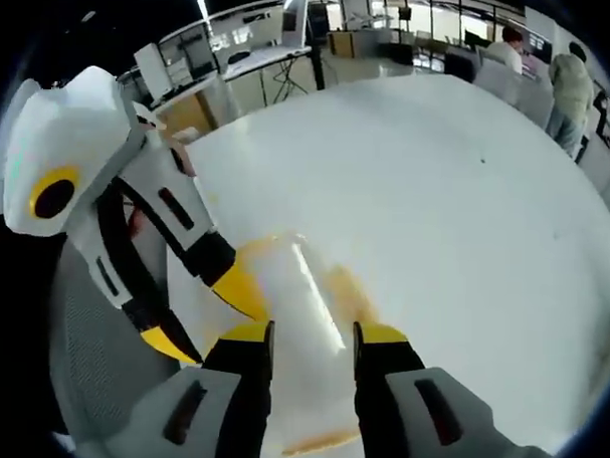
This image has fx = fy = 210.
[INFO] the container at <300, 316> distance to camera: 21.7 cm
